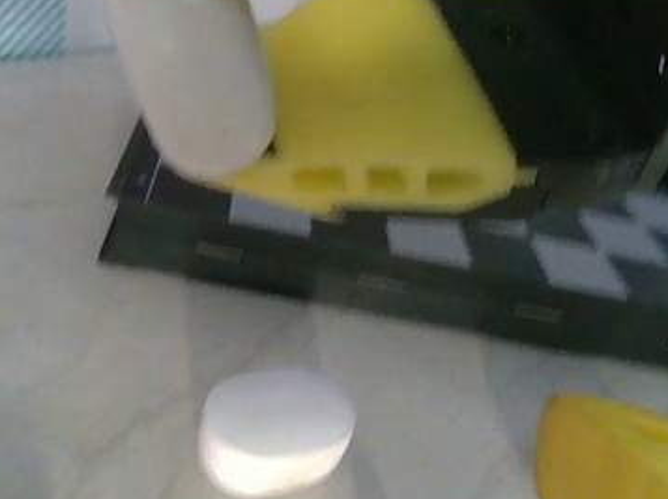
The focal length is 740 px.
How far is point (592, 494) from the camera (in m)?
0.077
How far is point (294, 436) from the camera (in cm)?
26.1
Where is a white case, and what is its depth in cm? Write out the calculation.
Pixel: (186, 75)
Endpoints: (130, 84), (260, 43)
Apparent size = sqrt((260 - 130)**2 + (84 - 43)**2) = 136 px
Real size ~ 2.0 cm
Depth = focal length * real size / apparent size = 740 * 2.0 / 136 = 10.9 cm
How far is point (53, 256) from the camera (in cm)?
36.5
